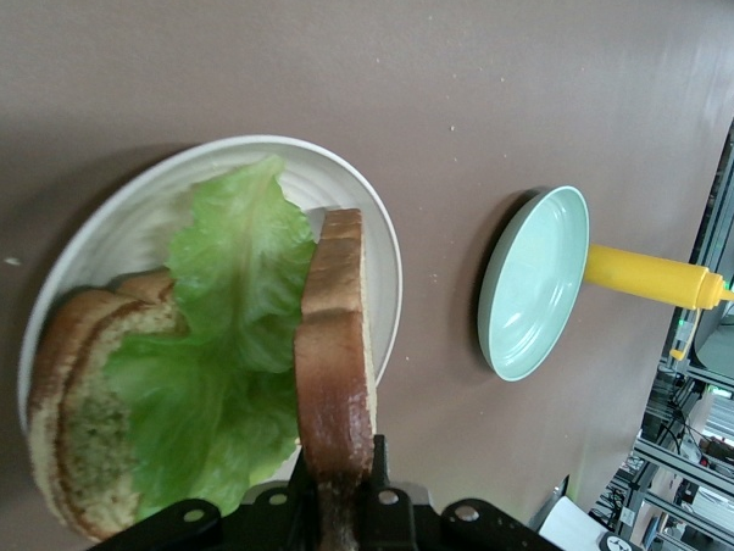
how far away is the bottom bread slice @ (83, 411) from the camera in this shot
16.7 centimeters or so.
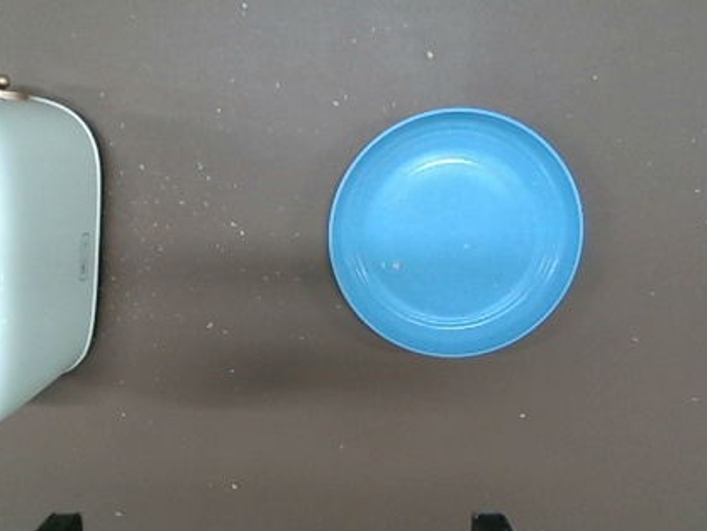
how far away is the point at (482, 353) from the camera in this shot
56.9 centimeters or so.
